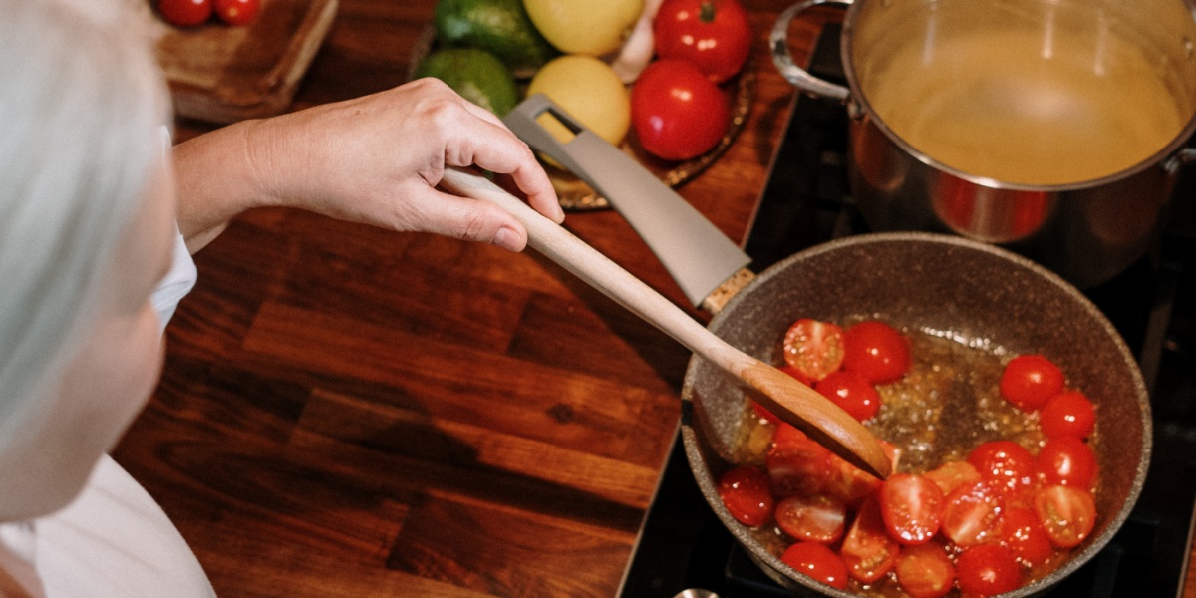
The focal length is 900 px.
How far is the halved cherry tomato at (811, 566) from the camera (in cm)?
59.6
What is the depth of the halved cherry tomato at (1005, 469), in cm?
62.7
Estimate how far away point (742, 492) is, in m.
0.629
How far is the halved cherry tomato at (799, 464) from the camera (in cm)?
63.2
